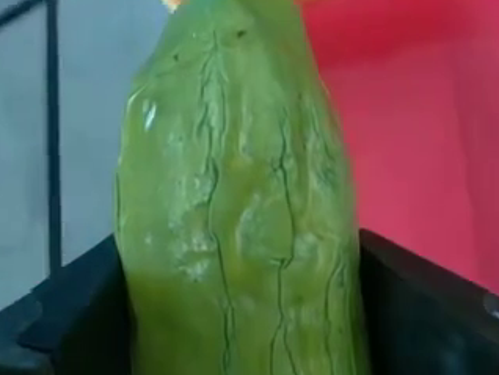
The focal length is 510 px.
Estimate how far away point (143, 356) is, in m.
0.083
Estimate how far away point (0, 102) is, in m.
2.004
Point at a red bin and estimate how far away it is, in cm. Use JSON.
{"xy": [429, 115], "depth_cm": 22.4}
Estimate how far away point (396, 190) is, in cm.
22.9
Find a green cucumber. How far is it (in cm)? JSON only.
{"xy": [240, 240], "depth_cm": 7.5}
